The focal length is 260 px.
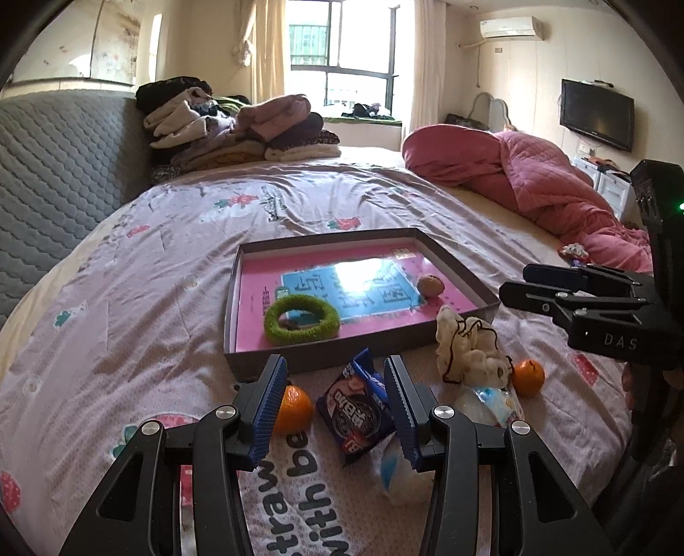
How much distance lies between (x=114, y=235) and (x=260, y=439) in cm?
68.9

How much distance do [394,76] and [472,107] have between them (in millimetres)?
1132

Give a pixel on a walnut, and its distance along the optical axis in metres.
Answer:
(429, 284), 0.312 metres

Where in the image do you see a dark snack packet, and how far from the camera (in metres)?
(354, 406), 0.169 metres

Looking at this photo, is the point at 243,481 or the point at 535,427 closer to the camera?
the point at 243,481

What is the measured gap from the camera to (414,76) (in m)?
2.132

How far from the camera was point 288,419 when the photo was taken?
0.574ft

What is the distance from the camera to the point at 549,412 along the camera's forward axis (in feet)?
0.598

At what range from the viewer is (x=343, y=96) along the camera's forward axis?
2797 millimetres

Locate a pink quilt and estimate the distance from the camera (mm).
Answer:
(534, 180), 576 mm

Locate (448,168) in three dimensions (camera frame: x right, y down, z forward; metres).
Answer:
(0.400, -0.450, 0.817)

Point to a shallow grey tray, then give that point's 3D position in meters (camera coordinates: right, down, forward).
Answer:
(233, 299), at (-0.123, 0.007, 0.293)

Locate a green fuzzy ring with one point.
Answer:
(301, 319)

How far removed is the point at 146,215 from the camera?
0.555 meters

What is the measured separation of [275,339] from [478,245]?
0.433 m

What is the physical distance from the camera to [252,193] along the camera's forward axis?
645 millimetres

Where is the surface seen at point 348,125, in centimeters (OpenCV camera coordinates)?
(12.0, -187.7, 252.3)

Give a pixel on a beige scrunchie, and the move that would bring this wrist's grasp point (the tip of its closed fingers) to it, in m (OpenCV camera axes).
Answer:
(465, 350), offset (0.101, 0.010, 0.056)

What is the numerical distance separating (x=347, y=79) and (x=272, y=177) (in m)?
3.138

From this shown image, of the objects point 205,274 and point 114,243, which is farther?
point 114,243

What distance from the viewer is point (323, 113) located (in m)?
2.592

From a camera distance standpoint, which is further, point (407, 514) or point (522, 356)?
point (522, 356)

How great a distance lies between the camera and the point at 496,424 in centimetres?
14.1
